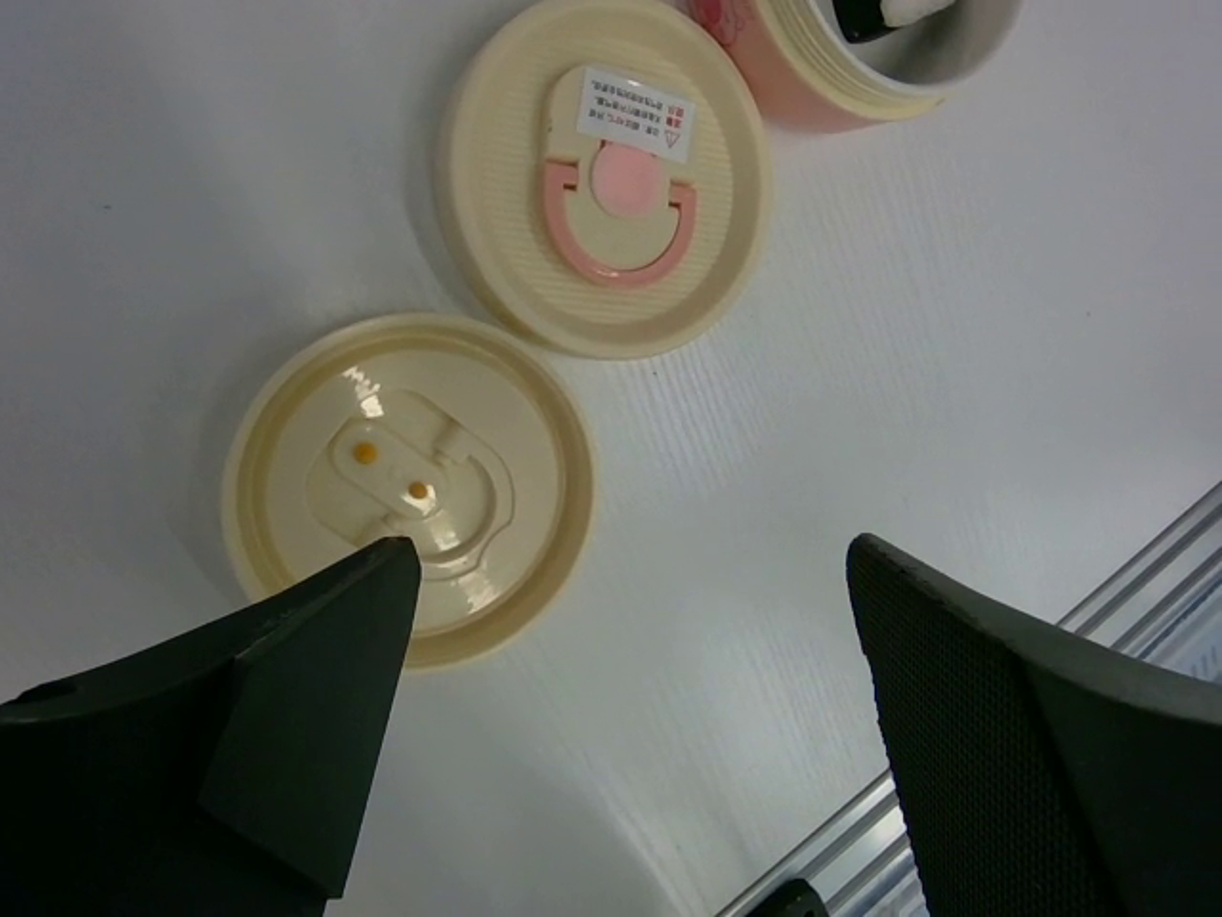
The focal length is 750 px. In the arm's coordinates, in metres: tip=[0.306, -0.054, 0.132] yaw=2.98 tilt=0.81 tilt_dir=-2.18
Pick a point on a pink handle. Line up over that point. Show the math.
Pink handle: at (560, 214)
Going straight down, the gripper lands at: (491, 470)
Offset right in the image ~ 0.022 m
Offset up in the image ~ 0.082 m
Image right, in the arm's axes = (cos(yaw), sin(yaw)) = (cos(2.98), sin(2.98)) = (-0.987, 0.161)
Image up, in the arm's axes = (-sin(yaw), cos(yaw)) = (-0.161, -0.987)
Move = offset right * image right + offset up * image up = 0.022 * (-0.987, 0.161) + 0.082 * (-0.161, -0.987) = (-0.035, -0.077) m
New position = tip + move = (0.306, -0.054) + (-0.035, -0.077) = (0.271, -0.131) m
Distance to move = sqrt((-0.035)**2 + (-0.077)**2) = 0.085 m
Lined up to begin with (within 0.02 m)? 0.085 >= 0.02, so no
